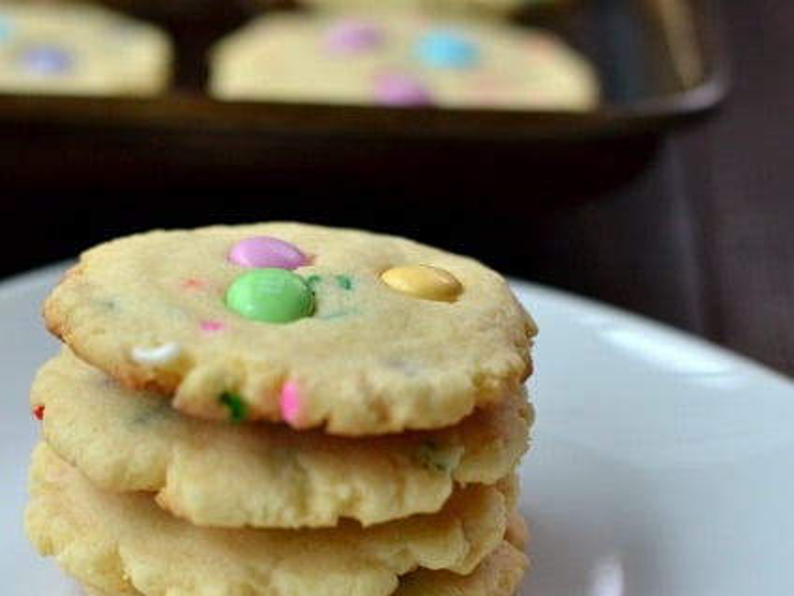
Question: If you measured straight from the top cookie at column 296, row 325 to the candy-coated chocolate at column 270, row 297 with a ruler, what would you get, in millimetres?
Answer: That's roughly 7 mm.

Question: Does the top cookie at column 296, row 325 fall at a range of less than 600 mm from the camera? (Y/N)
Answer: Y

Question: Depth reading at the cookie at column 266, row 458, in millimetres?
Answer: 378 mm or so.

